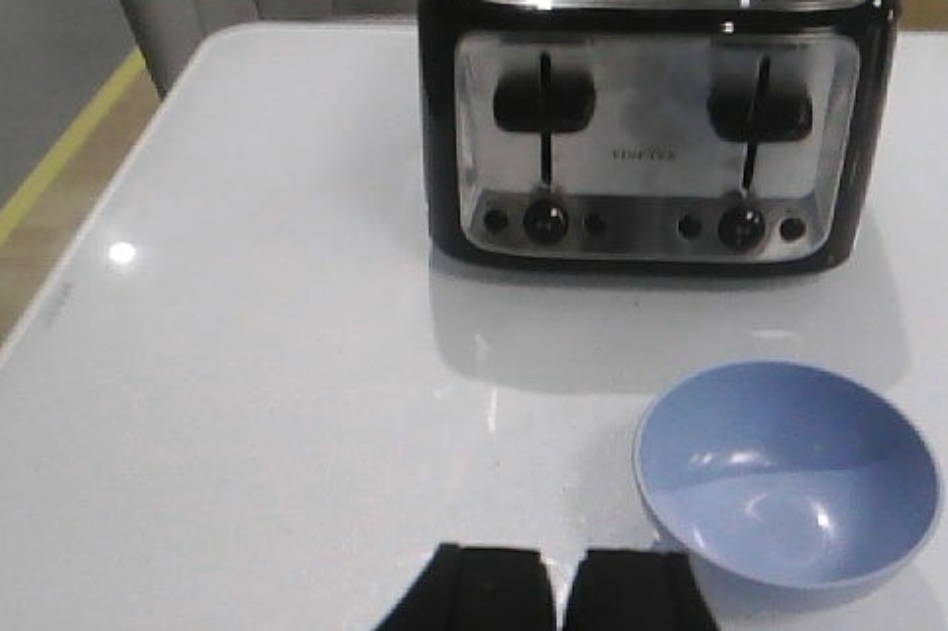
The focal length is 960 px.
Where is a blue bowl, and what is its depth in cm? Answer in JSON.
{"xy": [779, 468], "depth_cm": 48.4}
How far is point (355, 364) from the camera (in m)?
0.552
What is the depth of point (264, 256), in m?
0.623
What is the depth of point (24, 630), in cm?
43.2
